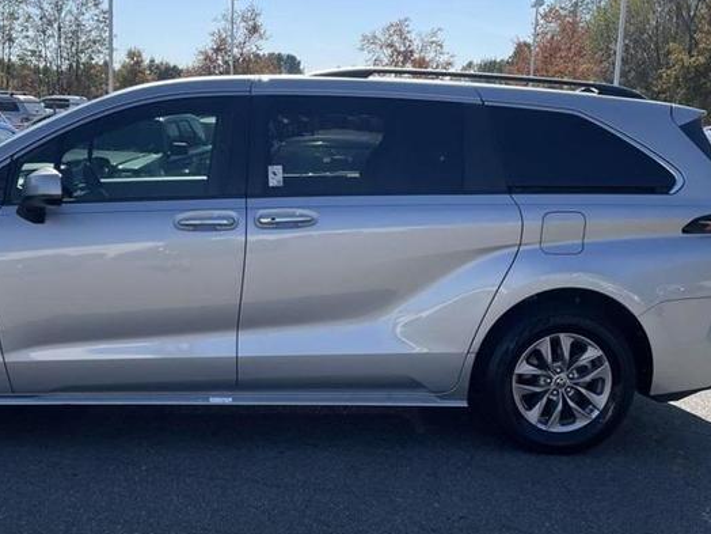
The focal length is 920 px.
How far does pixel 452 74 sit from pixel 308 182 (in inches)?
46.5

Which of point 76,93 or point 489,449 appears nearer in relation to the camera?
point 489,449

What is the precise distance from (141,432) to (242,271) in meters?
1.11

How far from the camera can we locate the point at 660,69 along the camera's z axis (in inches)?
1703

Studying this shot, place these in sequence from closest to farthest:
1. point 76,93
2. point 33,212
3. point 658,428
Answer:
point 33,212
point 658,428
point 76,93

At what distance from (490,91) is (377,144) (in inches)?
27.5

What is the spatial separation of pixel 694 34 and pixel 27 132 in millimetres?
40938

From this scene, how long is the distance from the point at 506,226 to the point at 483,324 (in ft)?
1.66

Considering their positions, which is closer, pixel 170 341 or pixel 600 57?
pixel 170 341

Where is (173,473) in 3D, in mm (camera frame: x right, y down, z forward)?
(-877, 993, 4370)

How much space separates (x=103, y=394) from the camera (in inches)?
180

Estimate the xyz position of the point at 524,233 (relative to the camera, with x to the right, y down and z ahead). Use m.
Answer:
(0.84, -0.17, 4.79)

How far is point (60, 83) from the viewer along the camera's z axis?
4179 cm

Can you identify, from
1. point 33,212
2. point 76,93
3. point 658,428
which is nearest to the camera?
point 33,212

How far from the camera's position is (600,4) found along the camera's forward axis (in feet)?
161

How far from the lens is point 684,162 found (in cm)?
507

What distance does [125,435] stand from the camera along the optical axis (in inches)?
190

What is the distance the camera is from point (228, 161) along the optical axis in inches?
183

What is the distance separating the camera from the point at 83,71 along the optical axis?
41672mm

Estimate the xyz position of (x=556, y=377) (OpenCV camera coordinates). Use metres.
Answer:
(1.03, 0.57, 4.92)

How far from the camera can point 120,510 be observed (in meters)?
3.95

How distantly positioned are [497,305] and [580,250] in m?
0.51

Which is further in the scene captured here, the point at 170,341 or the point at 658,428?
the point at 658,428
